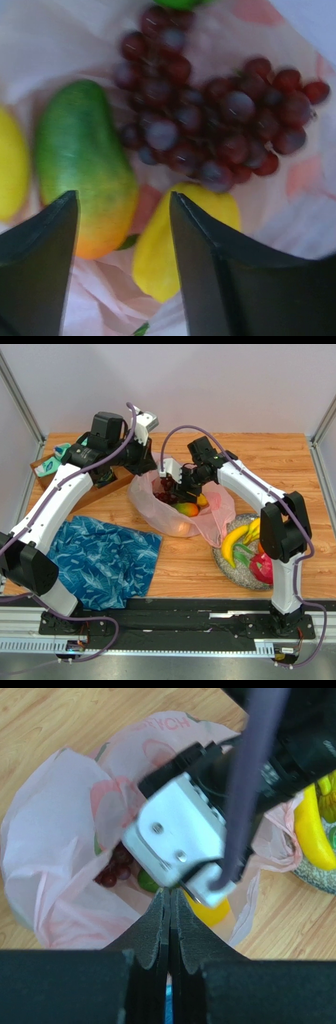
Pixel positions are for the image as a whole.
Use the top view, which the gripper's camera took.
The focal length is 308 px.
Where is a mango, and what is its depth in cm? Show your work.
Position in the image: (83, 165)
Endpoints: (54, 96), (111, 250)
Apparent size = √((111 - 54)² + (250 - 96)²) = 164 px
True size ≈ 11.1 cm
Depth = focal length · true size / apparent size = 308 · 11.1 / 164 = 20.8 cm
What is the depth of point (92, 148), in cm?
19.3
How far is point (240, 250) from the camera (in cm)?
7.8
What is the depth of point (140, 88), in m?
0.206
